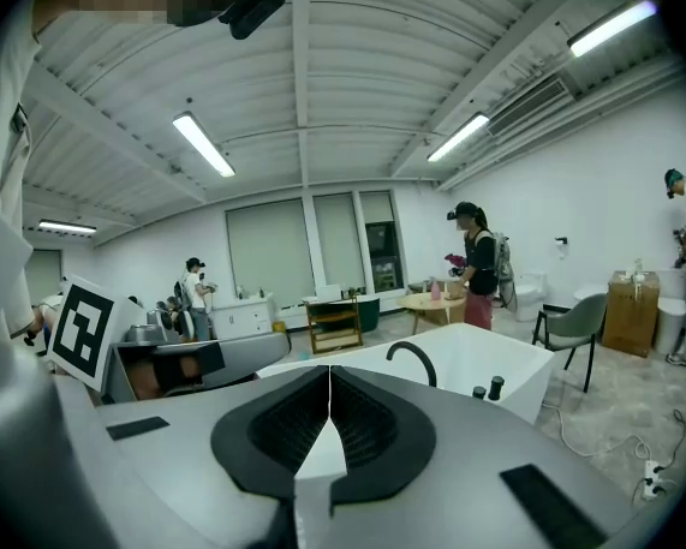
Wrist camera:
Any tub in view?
Yes
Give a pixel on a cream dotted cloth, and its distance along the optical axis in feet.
I can't find the cream dotted cloth in this picture.
